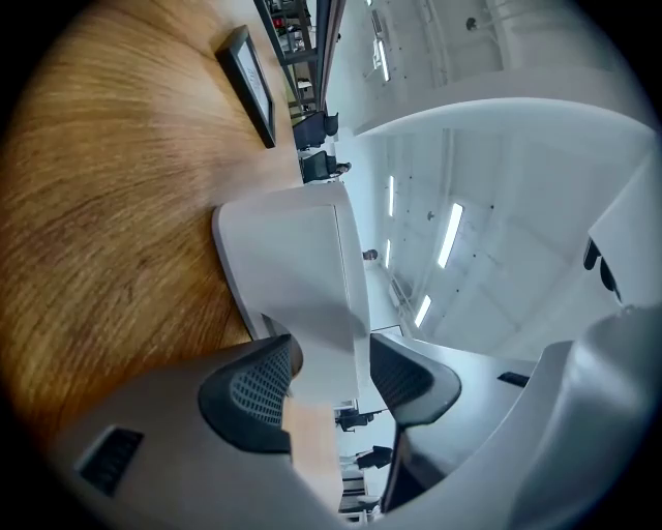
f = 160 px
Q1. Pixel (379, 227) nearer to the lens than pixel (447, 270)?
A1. no

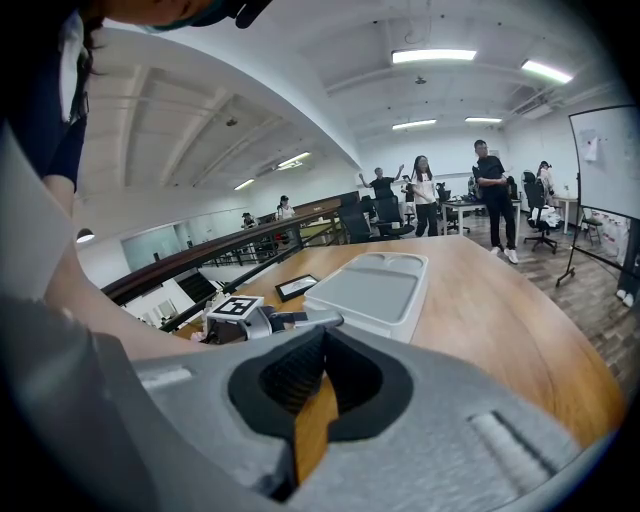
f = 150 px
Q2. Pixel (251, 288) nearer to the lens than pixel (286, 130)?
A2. yes

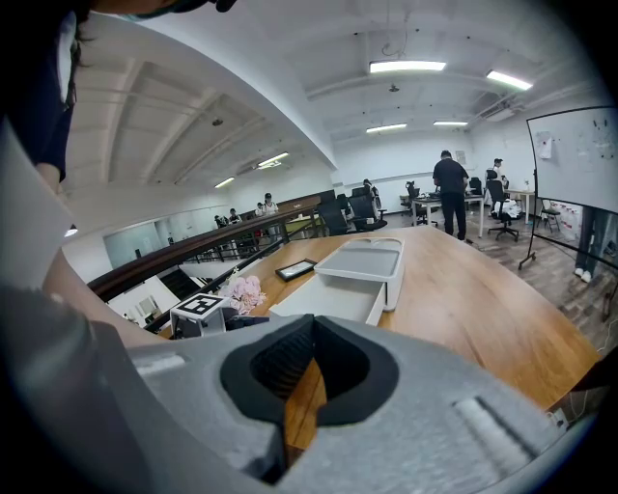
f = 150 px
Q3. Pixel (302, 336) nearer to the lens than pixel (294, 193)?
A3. yes

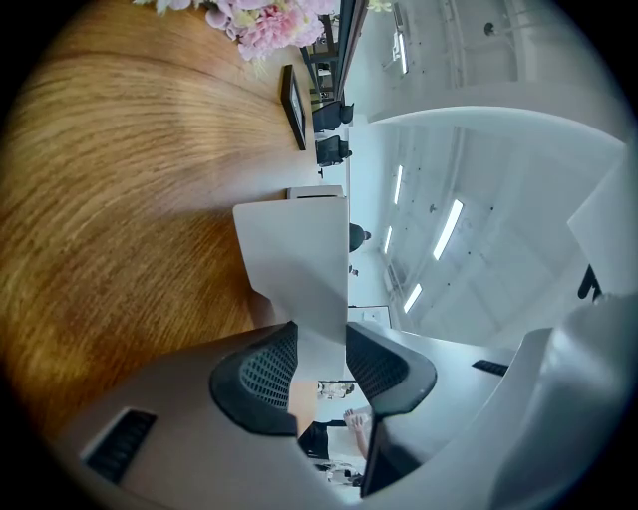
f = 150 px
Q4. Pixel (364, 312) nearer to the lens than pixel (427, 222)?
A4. yes

